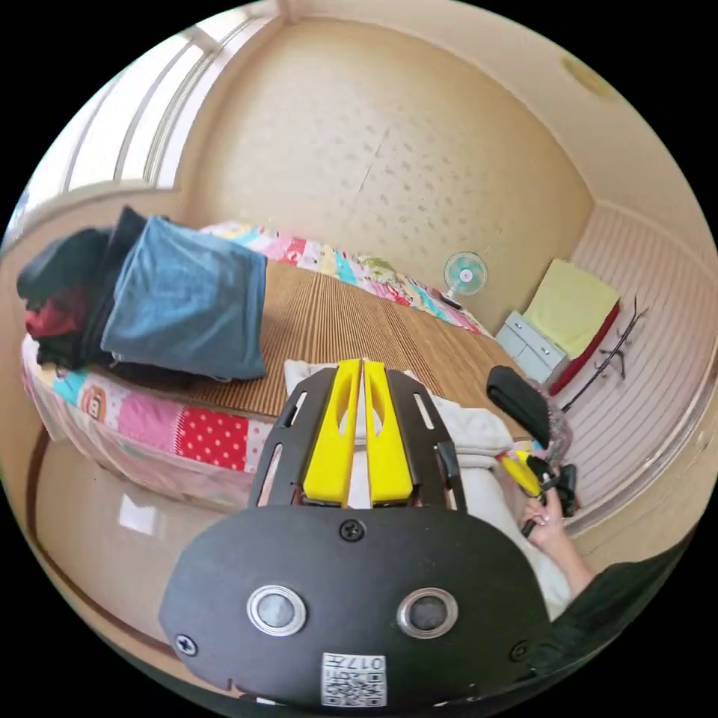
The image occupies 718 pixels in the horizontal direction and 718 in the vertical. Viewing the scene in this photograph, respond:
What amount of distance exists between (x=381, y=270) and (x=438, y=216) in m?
1.018

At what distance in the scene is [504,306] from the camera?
8.838 ft

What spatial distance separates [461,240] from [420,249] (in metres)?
0.526

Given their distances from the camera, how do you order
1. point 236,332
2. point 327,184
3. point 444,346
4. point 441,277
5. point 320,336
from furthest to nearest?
1. point 441,277
2. point 327,184
3. point 444,346
4. point 320,336
5. point 236,332

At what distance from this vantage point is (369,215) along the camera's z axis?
1.892 metres

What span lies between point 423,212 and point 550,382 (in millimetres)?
2689

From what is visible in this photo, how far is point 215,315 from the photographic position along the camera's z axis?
1.164 ft

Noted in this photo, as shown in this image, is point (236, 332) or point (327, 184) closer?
point (236, 332)

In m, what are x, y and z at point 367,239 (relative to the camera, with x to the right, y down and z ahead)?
(0.048, -1.389, 2.063)

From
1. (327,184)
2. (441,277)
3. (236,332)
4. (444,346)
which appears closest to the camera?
(236,332)

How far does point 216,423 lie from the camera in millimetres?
352

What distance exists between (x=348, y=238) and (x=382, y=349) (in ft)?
5.924

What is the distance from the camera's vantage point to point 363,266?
191.6cm

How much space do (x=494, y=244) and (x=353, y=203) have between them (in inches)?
70.38

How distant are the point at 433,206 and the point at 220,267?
2.358 metres

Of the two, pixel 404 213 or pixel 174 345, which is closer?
pixel 174 345

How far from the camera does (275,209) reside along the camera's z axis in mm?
1730

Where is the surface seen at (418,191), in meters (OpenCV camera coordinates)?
(0.581, -1.852, 1.721)

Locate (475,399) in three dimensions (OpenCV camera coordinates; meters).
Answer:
(0.496, 0.140, 0.855)

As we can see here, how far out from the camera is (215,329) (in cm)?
34.9

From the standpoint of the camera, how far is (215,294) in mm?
365

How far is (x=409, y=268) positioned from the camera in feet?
7.562

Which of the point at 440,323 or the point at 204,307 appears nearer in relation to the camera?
the point at 204,307
